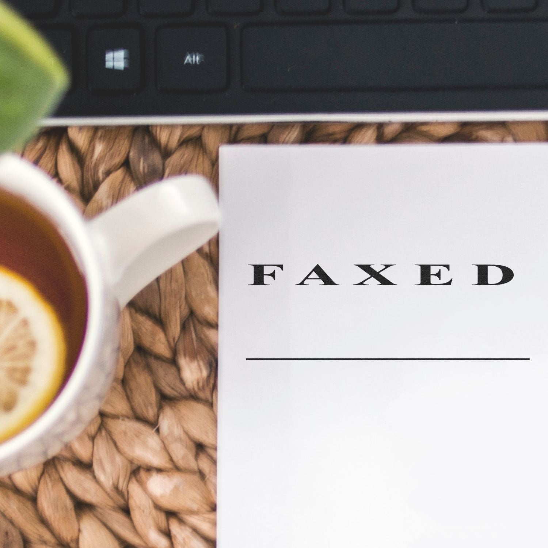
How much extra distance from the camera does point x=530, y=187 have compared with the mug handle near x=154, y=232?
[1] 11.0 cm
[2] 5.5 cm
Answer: 2
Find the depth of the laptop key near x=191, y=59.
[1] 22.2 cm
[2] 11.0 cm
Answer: 1
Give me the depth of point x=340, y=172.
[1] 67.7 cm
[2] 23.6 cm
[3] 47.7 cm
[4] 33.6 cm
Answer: 2
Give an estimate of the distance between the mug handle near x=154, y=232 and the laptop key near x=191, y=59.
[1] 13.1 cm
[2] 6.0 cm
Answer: 2
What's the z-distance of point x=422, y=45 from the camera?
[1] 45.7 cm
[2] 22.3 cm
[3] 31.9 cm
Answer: 2
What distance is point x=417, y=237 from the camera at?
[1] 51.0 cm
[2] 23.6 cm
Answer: 2
